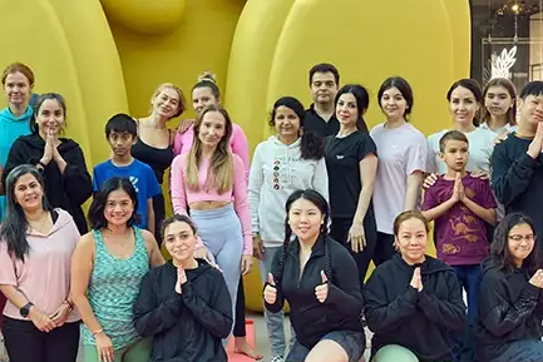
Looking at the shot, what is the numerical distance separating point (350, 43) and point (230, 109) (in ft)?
2.31

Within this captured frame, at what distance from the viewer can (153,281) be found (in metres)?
3.61

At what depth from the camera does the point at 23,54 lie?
4.78m

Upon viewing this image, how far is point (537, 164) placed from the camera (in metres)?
3.98

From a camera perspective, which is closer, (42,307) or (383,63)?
(42,307)

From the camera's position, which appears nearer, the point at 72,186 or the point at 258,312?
the point at 72,186

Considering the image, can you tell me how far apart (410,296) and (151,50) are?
91.8 inches

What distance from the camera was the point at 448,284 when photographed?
3.83 metres

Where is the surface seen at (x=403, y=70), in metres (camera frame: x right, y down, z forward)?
(0.66, -0.55, 5.05)

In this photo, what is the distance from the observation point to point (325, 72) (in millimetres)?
4441

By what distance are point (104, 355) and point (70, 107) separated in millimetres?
1637

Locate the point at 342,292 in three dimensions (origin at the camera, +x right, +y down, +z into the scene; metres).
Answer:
(0.26, 0.41, 3.72)

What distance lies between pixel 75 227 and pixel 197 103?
0.81 meters

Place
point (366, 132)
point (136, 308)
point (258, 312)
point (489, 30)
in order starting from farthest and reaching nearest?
1. point (489, 30)
2. point (258, 312)
3. point (366, 132)
4. point (136, 308)

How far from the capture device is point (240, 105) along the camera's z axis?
5056mm

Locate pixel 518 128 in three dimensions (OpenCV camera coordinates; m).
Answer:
(0.99, -0.21, 4.08)

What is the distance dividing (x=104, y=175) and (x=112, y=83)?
3.27 ft

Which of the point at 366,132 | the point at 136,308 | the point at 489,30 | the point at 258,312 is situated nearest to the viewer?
the point at 136,308

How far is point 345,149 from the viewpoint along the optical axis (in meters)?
4.24

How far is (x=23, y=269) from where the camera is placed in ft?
12.2

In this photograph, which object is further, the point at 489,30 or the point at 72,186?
the point at 489,30

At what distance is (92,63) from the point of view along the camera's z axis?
4.89 meters

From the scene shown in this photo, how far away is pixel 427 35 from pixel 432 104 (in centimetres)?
35
